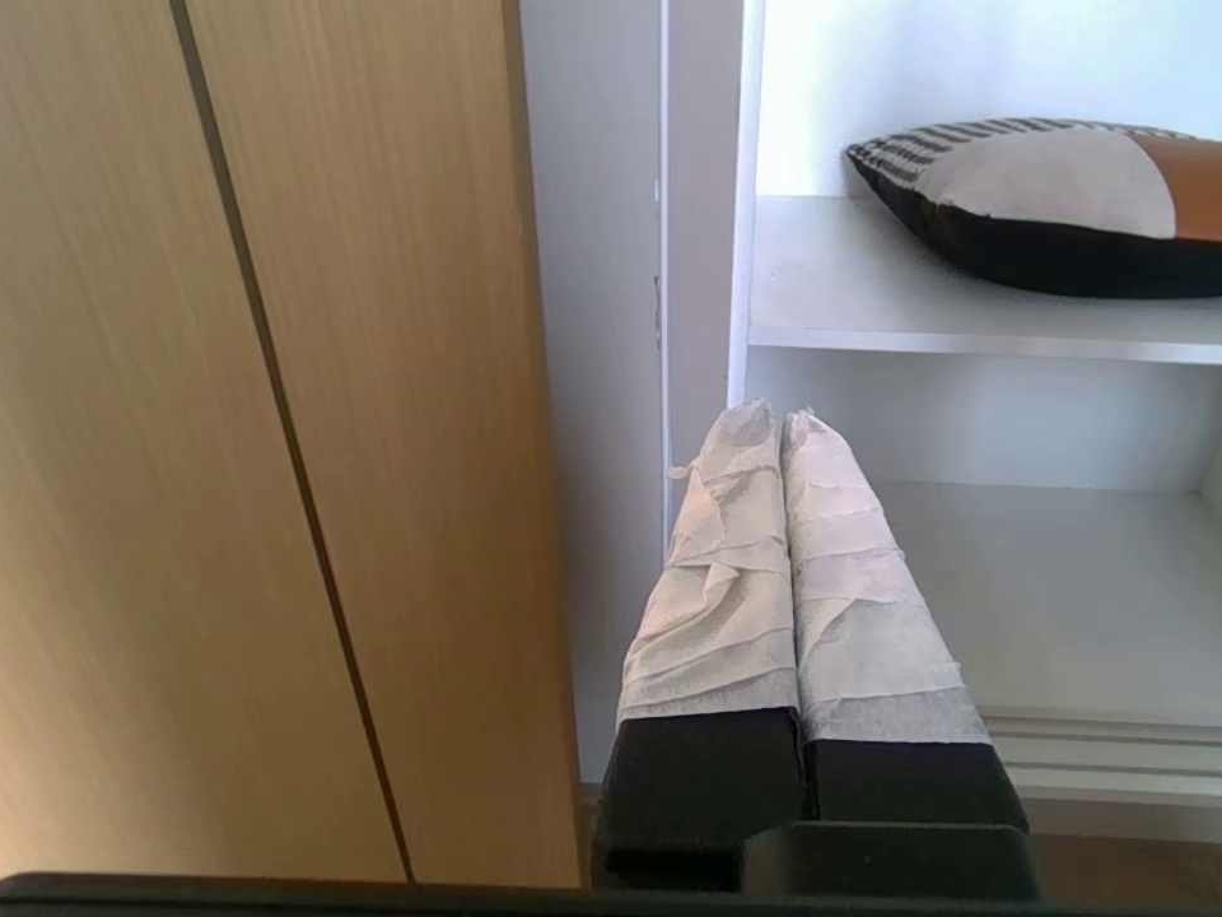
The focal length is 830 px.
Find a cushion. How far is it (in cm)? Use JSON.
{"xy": [1129, 204], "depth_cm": 69.5}
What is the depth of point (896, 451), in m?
1.23
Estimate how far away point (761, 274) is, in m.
0.83
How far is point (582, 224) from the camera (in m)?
0.62
